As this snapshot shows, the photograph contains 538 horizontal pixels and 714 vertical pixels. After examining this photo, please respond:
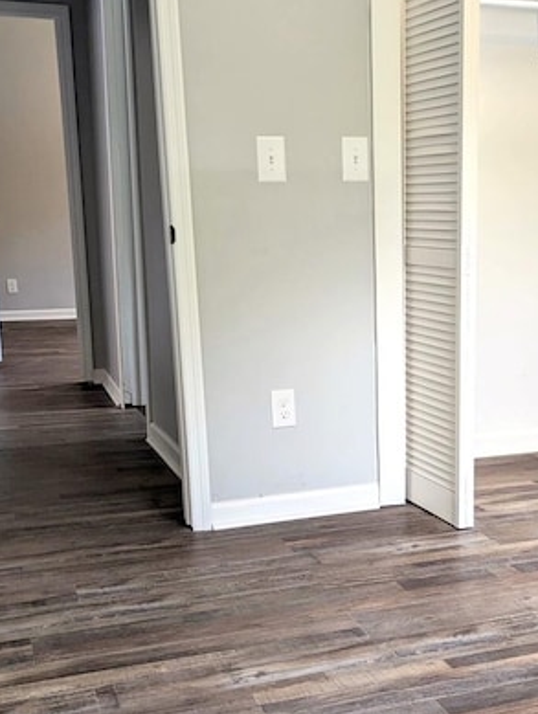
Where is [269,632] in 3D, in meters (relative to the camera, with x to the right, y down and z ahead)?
(0.00, 0.69, 2.52)

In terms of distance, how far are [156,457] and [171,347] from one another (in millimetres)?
722

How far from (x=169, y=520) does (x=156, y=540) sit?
0.21 metres

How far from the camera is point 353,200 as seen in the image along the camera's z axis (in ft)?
11.0

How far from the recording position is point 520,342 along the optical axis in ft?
13.8

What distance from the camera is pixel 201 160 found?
10.6 feet

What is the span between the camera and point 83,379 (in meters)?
6.45

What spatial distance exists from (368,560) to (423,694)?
87cm

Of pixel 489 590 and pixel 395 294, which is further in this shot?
pixel 395 294

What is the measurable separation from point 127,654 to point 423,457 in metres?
1.38

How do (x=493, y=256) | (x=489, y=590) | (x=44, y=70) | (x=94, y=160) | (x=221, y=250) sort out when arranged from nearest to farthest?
(x=489, y=590) < (x=221, y=250) < (x=493, y=256) < (x=94, y=160) < (x=44, y=70)

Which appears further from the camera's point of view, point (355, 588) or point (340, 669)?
point (355, 588)

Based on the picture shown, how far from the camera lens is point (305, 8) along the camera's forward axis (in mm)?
3248

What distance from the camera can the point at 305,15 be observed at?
10.7ft

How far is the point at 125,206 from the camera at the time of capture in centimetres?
523

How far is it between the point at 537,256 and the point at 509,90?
677 millimetres

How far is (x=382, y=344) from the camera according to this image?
345 centimetres

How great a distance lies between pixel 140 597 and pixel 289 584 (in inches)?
16.1

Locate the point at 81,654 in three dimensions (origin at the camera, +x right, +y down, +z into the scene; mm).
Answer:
(-447, 719, 2465)

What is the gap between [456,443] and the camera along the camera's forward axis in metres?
3.22

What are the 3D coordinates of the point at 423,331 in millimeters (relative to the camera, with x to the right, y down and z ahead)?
(522, -86, 3374)

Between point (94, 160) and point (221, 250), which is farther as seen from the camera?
point (94, 160)

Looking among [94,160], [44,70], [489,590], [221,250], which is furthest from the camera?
[44,70]
